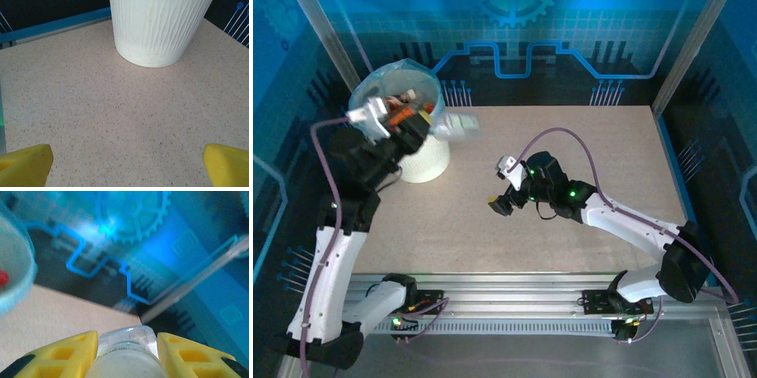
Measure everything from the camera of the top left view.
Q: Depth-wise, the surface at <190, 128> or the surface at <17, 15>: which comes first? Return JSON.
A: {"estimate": "surface at <190, 128>"}
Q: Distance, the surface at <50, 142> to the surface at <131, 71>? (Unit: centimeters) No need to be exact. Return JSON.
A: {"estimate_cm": 26}
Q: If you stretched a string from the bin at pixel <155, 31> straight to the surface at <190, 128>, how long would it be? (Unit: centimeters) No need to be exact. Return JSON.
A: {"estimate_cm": 22}
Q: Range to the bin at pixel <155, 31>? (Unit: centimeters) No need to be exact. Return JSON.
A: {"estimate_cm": 32}
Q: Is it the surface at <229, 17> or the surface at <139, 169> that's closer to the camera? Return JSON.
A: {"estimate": "surface at <139, 169>"}
